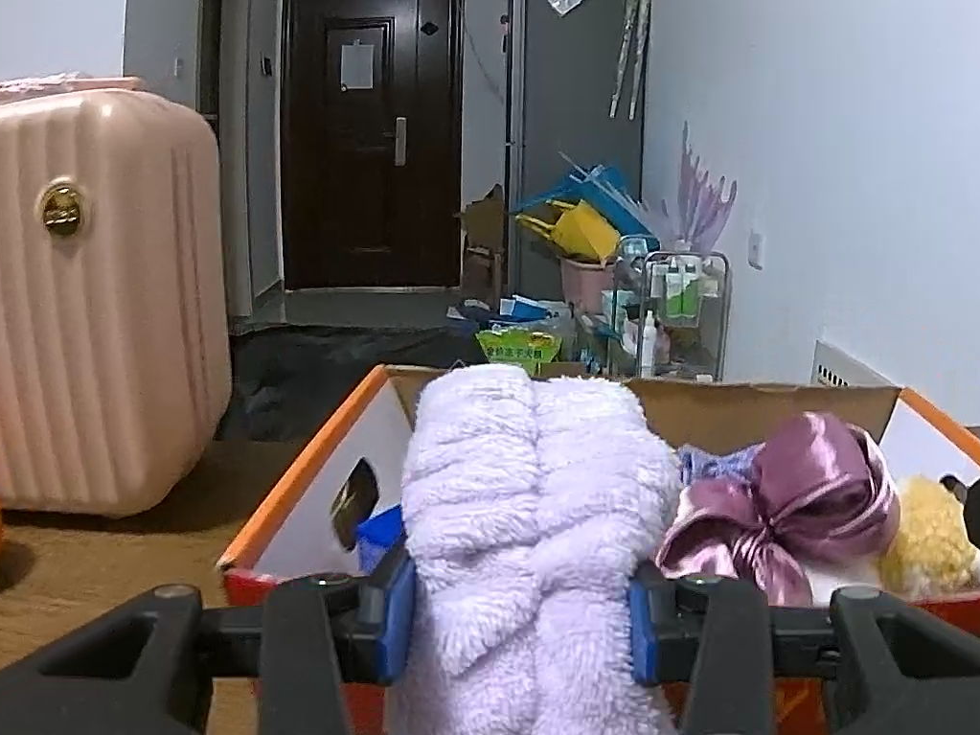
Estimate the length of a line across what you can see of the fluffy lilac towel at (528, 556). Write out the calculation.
True size ≈ 4.2 cm
Edges: (410, 552), (639, 560)
Size in pixels = √((639 − 410)² + (560 − 552)²) = 229 px
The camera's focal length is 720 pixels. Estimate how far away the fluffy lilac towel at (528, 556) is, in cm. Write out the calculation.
Depth = focal length × true size / size in pixels = 720 × 4.2 / 229 = 13.2 cm
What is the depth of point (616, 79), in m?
2.73
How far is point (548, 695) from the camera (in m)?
0.11
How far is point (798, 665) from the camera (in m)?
0.09
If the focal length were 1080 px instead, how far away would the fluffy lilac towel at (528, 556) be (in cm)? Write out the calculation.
Depth = focal length × true size / size in pixels = 1080 × 4.2 / 229 = 19.8 cm
